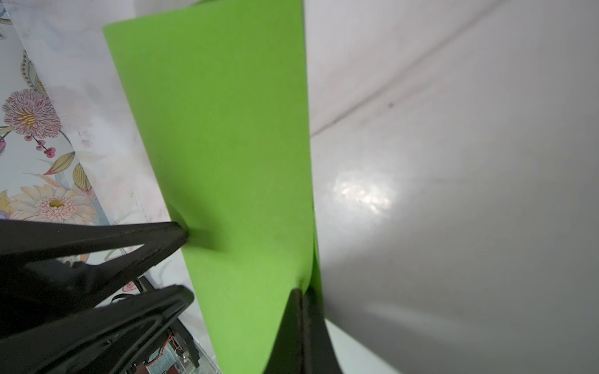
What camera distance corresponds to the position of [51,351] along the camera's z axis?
0.081 metres

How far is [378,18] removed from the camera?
4.1 cm

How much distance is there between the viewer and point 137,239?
4.56 inches

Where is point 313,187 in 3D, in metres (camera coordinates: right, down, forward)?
(0.004, 0.000, 0.072)

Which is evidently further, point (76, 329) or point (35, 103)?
point (35, 103)

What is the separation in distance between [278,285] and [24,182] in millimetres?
667

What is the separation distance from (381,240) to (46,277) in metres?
0.152

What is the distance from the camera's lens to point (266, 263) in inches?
4.02

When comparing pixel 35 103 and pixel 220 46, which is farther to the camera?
pixel 35 103

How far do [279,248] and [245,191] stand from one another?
2.5 centimetres

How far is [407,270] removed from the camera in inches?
2.46

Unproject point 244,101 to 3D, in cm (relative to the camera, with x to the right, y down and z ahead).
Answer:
(-1.6, -2.4, 6.8)

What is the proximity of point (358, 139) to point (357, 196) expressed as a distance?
1.5cm

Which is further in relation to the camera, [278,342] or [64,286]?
[64,286]

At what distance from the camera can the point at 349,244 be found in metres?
0.072

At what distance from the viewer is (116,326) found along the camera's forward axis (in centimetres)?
9.3

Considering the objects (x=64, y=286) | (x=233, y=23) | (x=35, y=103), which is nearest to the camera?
(x=233, y=23)

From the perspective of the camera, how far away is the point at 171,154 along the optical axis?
0.107 meters

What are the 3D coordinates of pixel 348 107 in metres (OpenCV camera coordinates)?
(0.011, -0.017, 0.052)

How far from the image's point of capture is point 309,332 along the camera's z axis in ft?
0.237

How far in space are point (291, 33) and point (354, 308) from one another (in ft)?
0.268

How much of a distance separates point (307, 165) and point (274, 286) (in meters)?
0.062

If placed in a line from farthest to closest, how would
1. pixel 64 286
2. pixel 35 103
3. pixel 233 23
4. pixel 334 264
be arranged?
pixel 35 103 → pixel 64 286 → pixel 334 264 → pixel 233 23
